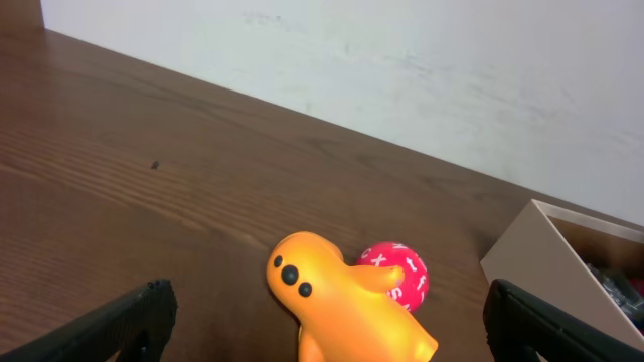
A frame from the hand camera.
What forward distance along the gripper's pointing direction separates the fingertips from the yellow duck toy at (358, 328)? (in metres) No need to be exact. 0.08 metres
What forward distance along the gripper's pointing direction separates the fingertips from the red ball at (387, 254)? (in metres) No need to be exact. 0.15 metres
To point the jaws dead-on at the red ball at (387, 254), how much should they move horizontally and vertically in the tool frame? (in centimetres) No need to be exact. right 5 centimetres; down 10 centimetres
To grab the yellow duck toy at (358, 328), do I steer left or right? right
